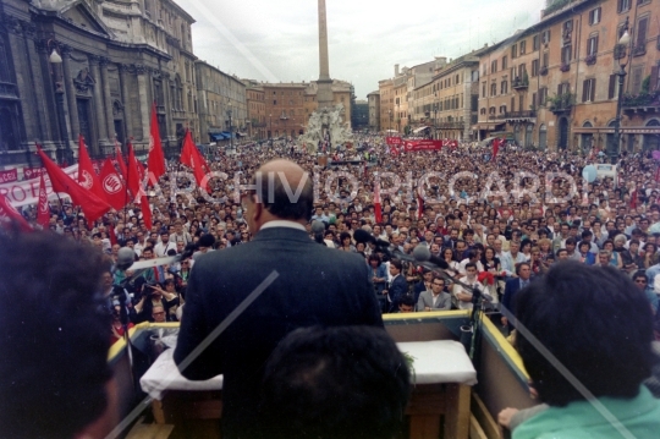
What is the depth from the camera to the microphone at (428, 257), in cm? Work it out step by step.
Opposite edges: (416, 246), (446, 268)
Physical span across the line of sight ≈ 19.1 cm
Span in the image = √((446 − 416)² + (268 − 246)²) = 37 px
Focal length ≈ 470 px
Distance from the camera = focal length × physical span / span in the image = 470 × 19.1 / 37 = 242.6 cm
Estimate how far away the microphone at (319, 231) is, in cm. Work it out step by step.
Opposite edges: (318, 219), (319, 243)
Physical span across the line of sight ≈ 15.2 cm
Span in the image = √((319 − 318)² + (243 − 219)²) = 24 px
Distance from the camera = focal length × physical span / span in the image = 470 × 15.2 / 24 = 297.7 cm
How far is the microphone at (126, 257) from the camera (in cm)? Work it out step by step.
Opposite edges: (125, 246), (125, 270)
Physical span across the line of sight ≈ 12.2 cm
Span in the image = 270 − 246 = 24 px
Distance from the camera = focal length × physical span / span in the image = 470 × 12.2 / 24 = 238.9 cm
